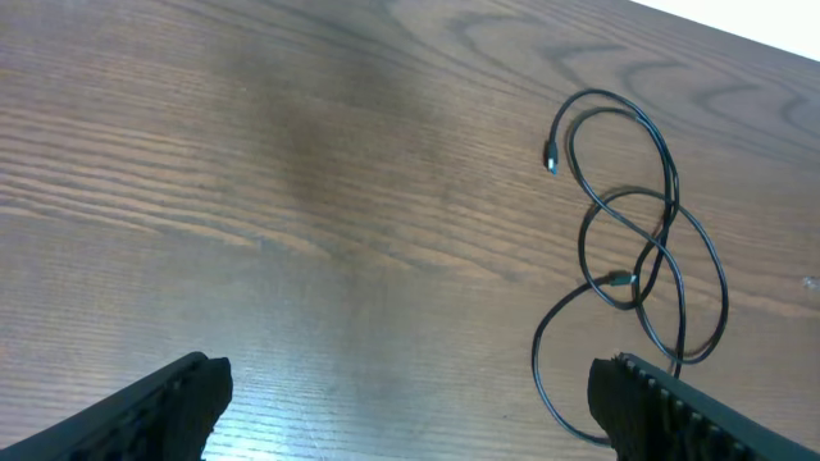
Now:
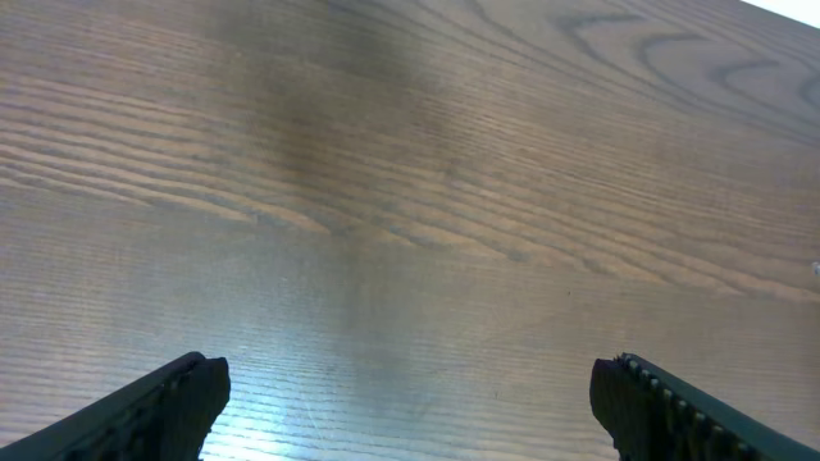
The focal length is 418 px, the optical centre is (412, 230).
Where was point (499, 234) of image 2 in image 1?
[493, 256]
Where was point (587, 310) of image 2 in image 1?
[582, 328]
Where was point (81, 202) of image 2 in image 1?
[94, 231]
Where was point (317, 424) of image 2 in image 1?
[318, 444]
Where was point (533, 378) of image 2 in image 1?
[530, 396]
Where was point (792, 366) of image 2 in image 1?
[788, 382]
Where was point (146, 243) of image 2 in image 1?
[155, 269]
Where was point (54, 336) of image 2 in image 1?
[65, 359]
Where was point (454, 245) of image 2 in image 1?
[450, 266]
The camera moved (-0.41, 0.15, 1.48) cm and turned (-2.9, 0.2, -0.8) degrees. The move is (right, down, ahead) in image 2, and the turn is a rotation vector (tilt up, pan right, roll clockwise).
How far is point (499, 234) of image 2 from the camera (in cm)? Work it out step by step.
In image 1: (493, 256)
Lens distortion: small
Without the rotation = (493, 256) rotated by (2.9, -0.2, 0.8) degrees = (491, 236)
Parallax in x = 491 - 499 = -8 px, too small to triangulate
Estimated depth: about 38.3 cm
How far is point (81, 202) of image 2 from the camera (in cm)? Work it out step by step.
In image 1: (94, 231)
Lens distortion: small
Without the rotation = (94, 231) rotated by (2.9, -0.2, 0.8) degrees = (91, 205)
Parallax in x = 91 - 81 = 10 px
Pixels from centre = 91 - 412 = -321 px
Depth = (focal length * move right - pixels from centre * move ahead) / parallax = (418 * (-0.41) - (-321) * 1.48) / 10 = (-171.38 - (-475.08)) / 10 = 303.7 / 10 = 30.4 cm
